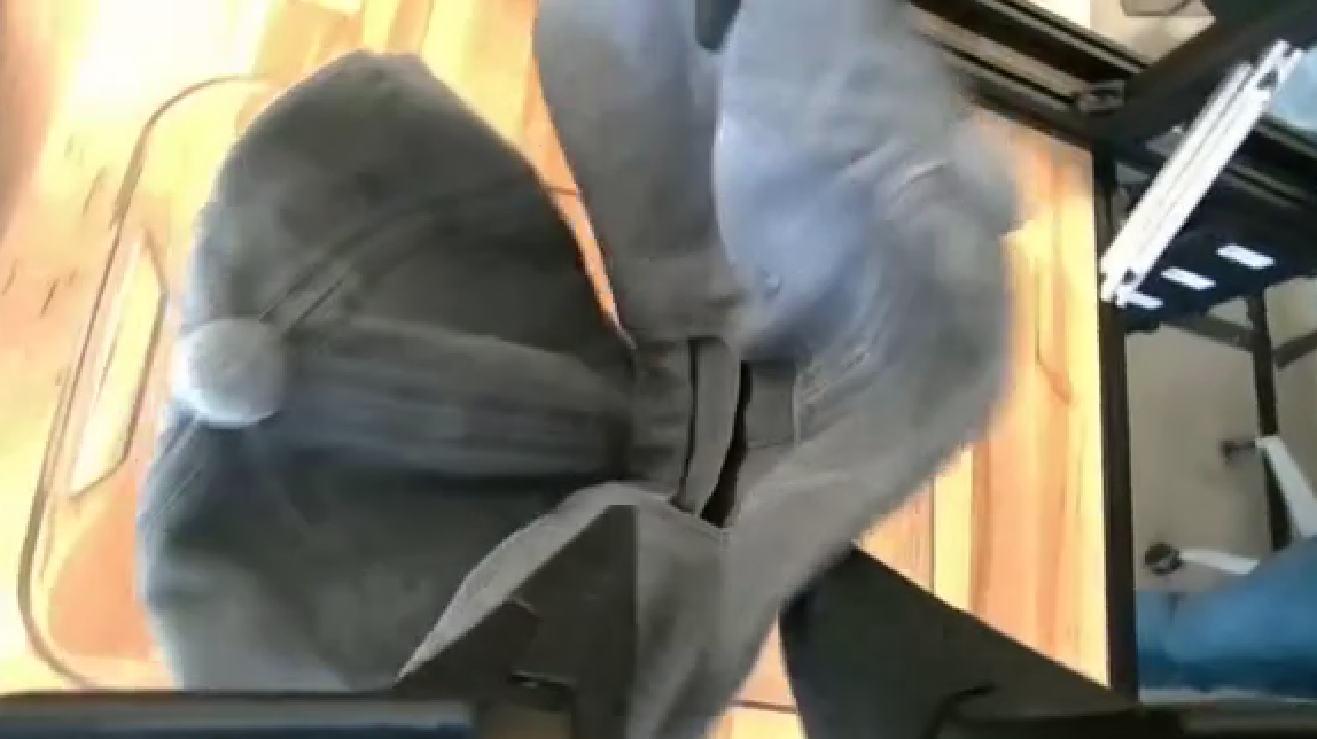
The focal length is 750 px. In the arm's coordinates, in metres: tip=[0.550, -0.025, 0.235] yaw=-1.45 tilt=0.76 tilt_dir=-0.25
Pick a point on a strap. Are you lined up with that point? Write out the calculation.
Strap: pixel (705, 437)
Spot straight below the gripper: (723, 548)
Gap right in the picture ≈ 0.010 m (measured parallel to the ground, though from here the point appears left of the landing spot)
Gap up in the picture ≈ 0.028 m
Picture right, in the arm's axes = (cos(yaw), sin(yaw)) = (cos(-1.45), sin(-1.45)) = (0.121, -0.993)
Picture up, in the arm's axes = (-sin(yaw), cos(yaw)) = (0.993, 0.121)
Move = gap right × picture right + gap up × picture up = 0.010 × (0.121, -0.993) + 0.028 × (0.993, 0.121) = (0.029, -0.007) m
Target = tip + move = (0.550, -0.025) + (0.029, -0.007) = (0.579, -0.032) m
Length of the move = √(0.029² + (-0.007)²) = 0.030 m
Lined up (within 0.02 m)? 0.030 ≥ 0.02, so no
